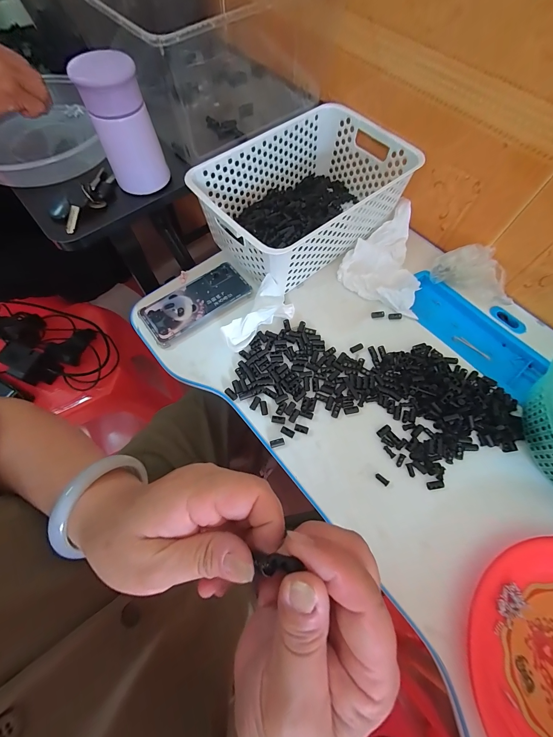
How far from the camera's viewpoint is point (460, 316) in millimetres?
475

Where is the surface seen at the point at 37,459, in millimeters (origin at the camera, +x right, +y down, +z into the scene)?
(-208, 80, 254)

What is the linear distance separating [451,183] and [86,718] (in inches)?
26.21

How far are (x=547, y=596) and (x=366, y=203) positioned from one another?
521 millimetres

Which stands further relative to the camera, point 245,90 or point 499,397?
point 245,90

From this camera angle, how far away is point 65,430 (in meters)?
0.286

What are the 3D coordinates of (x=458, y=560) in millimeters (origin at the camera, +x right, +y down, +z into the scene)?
(194, 204, 310)

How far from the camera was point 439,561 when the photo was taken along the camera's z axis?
31.3cm

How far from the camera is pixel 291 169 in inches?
21.28

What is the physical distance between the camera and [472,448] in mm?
373

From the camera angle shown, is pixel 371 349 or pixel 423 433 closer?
pixel 423 433

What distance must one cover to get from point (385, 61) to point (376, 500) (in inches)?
23.87

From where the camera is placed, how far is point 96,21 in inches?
22.69

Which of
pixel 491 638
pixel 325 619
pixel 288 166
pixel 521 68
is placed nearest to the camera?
pixel 325 619

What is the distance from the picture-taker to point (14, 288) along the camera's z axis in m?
0.700

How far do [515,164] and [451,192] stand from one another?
3.35 inches

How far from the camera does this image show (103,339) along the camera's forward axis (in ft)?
2.120

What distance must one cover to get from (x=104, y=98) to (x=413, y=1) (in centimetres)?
39.6

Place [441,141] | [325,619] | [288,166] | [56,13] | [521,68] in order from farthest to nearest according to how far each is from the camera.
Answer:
[56,13], [288,166], [441,141], [521,68], [325,619]

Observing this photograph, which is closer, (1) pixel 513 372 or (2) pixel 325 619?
(2) pixel 325 619

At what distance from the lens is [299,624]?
0.407 ft

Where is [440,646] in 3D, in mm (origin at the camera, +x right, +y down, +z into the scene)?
(170, 287, 301)

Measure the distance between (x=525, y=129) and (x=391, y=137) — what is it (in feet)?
0.598
